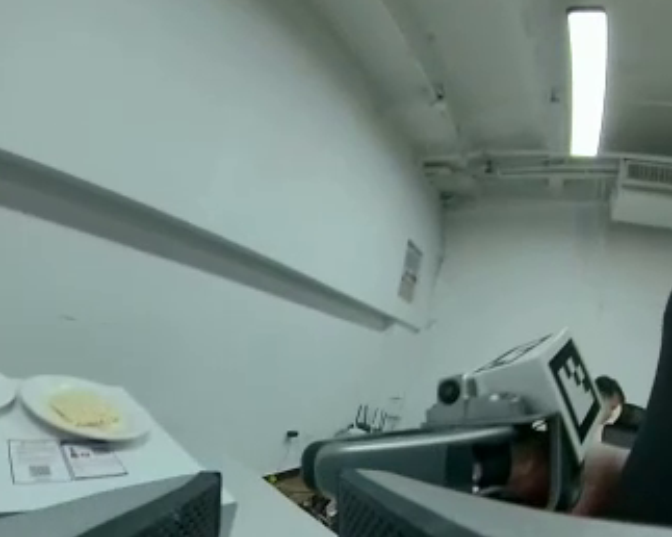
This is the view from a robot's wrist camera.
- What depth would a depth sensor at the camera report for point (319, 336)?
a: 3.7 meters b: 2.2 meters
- b
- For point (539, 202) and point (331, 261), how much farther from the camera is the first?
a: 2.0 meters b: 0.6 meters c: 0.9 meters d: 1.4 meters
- d
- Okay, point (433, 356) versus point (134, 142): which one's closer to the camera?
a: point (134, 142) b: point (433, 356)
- a
